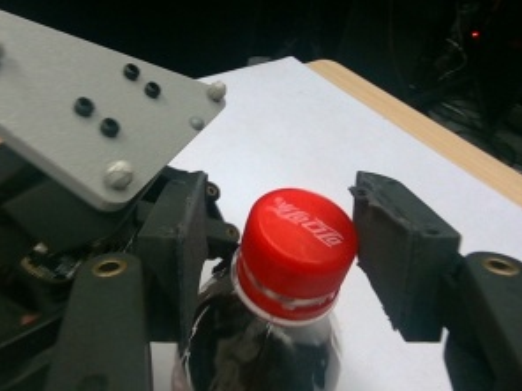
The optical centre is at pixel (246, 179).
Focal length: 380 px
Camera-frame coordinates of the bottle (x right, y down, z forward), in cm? (0.5, 4.9, 11.6)
